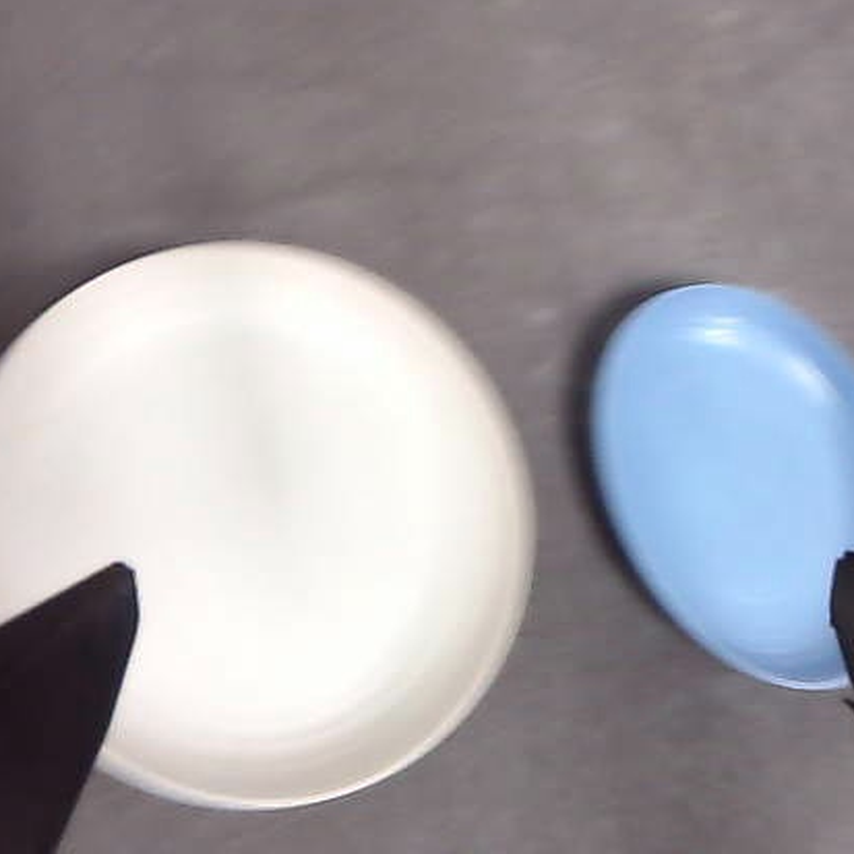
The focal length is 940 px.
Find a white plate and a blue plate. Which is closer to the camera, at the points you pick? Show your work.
White plate: at (257, 513), depth ≈ 35.8 cm
Blue plate: at (753, 484), depth ≈ 47.5 cm
Compare the depths: 35.8 < 47.5
Closer: white plate
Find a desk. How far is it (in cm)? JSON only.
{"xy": [435, 69], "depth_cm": 49.4}
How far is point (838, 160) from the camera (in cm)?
64.2
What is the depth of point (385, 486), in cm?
38.7
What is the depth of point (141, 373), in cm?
35.7
